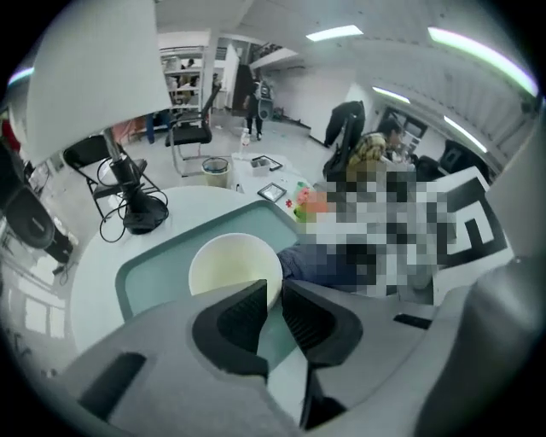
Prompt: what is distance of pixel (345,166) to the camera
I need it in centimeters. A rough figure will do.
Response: Pixel (345,166) sits about 111 cm away.

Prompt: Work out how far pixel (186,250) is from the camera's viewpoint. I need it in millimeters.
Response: The depth is 194 mm.

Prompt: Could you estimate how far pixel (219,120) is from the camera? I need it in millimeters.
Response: Roughly 2833 mm.

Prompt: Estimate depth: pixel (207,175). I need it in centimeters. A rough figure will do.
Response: About 104 cm from the camera.

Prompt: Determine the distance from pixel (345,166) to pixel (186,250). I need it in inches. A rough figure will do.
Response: I'd say 54 in.

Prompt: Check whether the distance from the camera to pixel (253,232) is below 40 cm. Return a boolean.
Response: true

